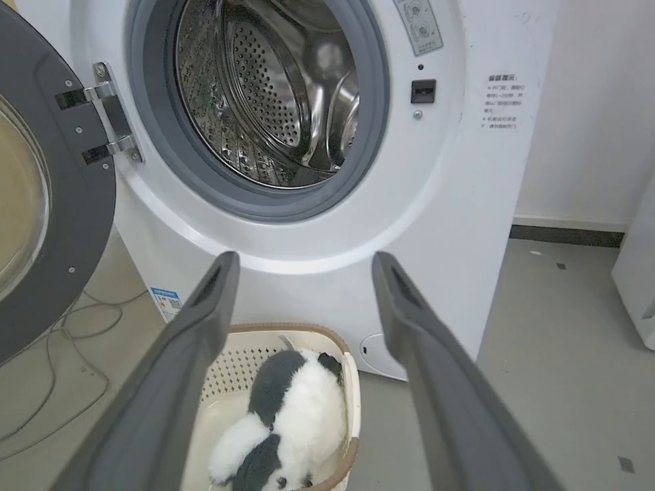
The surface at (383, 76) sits 33.2 centimetres from the camera.
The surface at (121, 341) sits 73.2 centimetres from the camera.
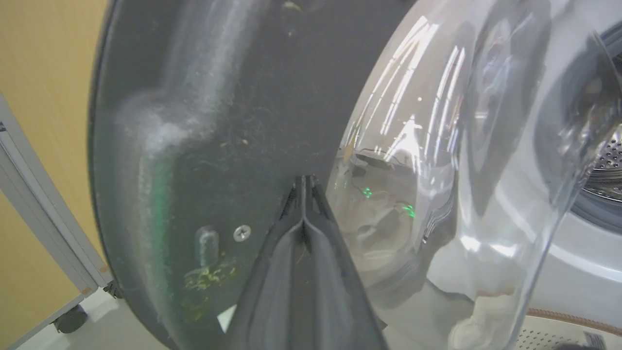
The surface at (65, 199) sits 37.1 centimetres from the camera.
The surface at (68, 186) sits 36.2 centimetres from the camera.
